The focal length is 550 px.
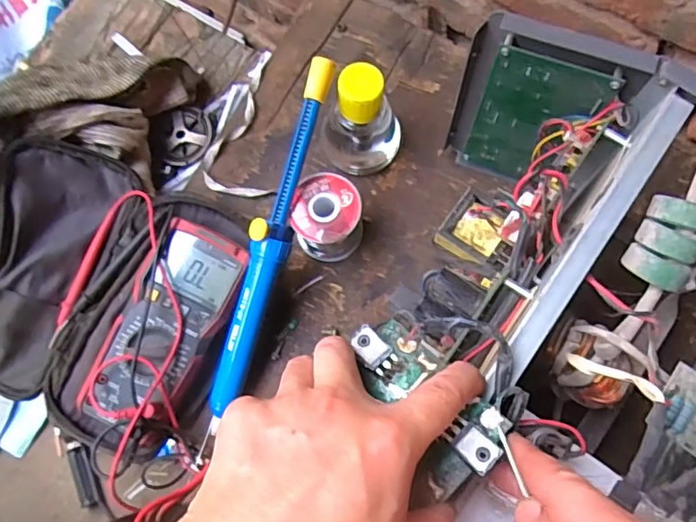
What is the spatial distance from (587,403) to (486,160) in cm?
23.7

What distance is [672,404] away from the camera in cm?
31.1

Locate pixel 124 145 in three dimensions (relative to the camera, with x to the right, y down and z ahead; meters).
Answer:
(-0.209, -0.107, 0.508)

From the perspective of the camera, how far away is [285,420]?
0.749 feet

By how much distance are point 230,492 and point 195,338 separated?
0.896 ft

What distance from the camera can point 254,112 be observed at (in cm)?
56.0

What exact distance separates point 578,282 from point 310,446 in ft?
0.592

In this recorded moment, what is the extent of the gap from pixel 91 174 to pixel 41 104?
2.69 inches

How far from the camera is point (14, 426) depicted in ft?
4.217

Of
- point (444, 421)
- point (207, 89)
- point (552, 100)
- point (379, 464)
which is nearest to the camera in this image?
point (379, 464)

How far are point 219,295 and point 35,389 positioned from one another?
0.646ft

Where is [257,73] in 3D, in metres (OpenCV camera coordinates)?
(-0.095, -0.196, 0.574)

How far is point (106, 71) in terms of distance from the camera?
506 mm

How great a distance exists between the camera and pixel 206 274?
47.8 centimetres

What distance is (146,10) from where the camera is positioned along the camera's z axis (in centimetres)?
60.2

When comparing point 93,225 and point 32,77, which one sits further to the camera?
point 93,225

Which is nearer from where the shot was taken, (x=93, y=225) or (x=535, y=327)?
(x=535, y=327)

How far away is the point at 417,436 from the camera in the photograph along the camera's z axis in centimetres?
22.8

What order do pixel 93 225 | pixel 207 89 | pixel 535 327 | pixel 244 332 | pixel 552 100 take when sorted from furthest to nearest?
pixel 207 89 > pixel 93 225 > pixel 244 332 > pixel 552 100 > pixel 535 327

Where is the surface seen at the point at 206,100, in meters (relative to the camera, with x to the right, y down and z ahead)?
(-0.151, -0.170, 0.581)

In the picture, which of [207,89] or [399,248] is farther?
[207,89]

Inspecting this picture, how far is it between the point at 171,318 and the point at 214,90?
260mm

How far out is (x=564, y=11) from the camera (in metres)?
0.643
